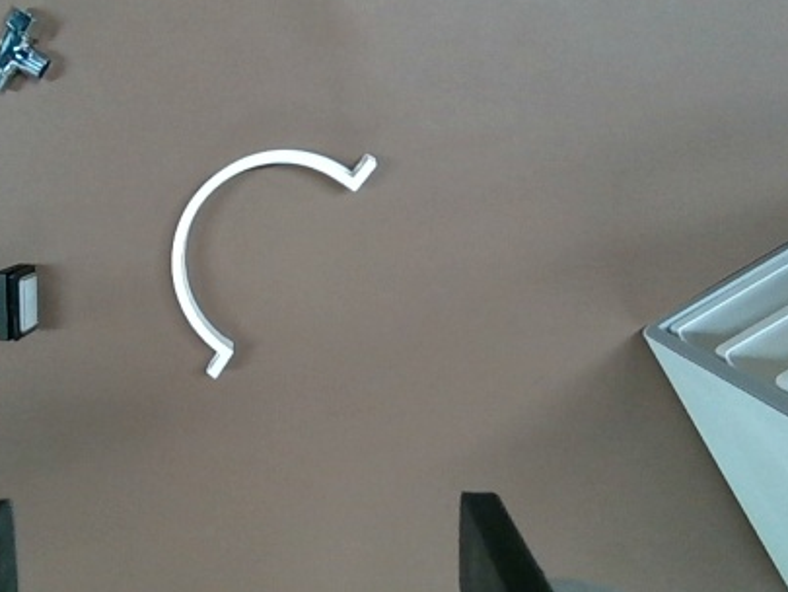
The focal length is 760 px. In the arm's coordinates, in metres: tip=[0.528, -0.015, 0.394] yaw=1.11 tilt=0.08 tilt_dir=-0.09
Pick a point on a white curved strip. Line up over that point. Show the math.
White curved strip: at (275, 158)
Going straight down, the gripper lands at: (257, 221)
Gap right in the picture ≈ 0.014 m
Gap up in the picture ≈ 0.046 m
Picture right, in the arm's axes = (cos(yaw), sin(yaw)) = (cos(1.11), sin(1.11)) = (0.445, 0.896)
Picture up, in the arm's axes = (-sin(yaw), cos(yaw)) = (-0.896, 0.445)
Move = gap right × picture right + gap up × picture up = 0.014 × (0.445, 0.896) + 0.046 × (-0.896, 0.445) = (-0.035, 0.033) m
New position = tip + move = (0.528, -0.015) + (-0.035, 0.033) = (0.493, 0.018) m
Length of the move = √((-0.035)² + 0.033²) = 0.048 m
Lined up before the move (within 0.02 m)? 0.048 ≥ 0.02, so no
